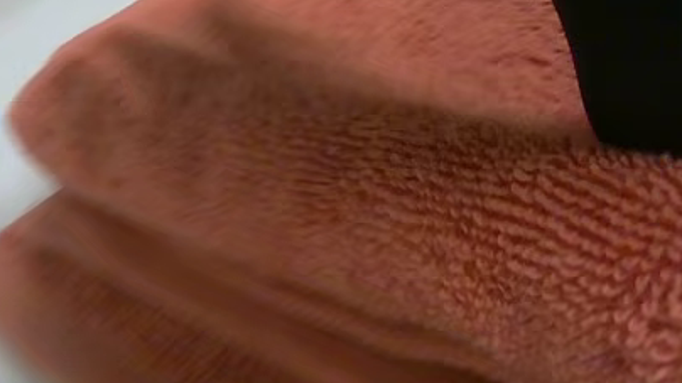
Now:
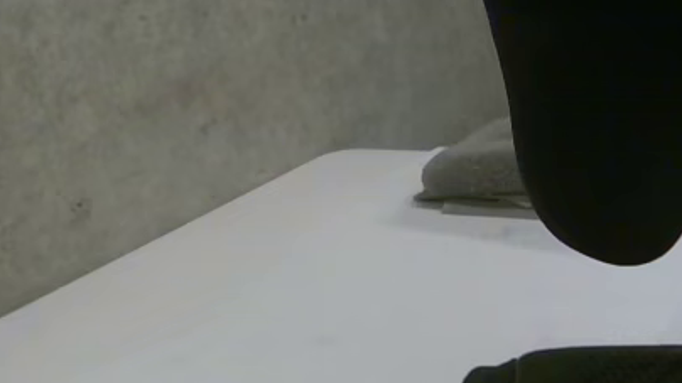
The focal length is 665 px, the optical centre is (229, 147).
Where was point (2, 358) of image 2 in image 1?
out of view
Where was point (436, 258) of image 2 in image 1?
out of view
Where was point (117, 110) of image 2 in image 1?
out of view
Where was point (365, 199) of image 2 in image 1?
out of view
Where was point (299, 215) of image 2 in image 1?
out of view
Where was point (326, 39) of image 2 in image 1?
out of view
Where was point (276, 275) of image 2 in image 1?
out of view
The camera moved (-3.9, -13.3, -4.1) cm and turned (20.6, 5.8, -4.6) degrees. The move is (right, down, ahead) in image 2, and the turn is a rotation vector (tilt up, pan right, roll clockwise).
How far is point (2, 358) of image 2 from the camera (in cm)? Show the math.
Match in image 1: out of view, so can't triangulate
Estimated depth ≈ 59.1 cm
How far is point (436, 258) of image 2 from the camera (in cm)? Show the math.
Match in image 1: out of view, so can't triangulate
Estimated depth ≈ 57.6 cm
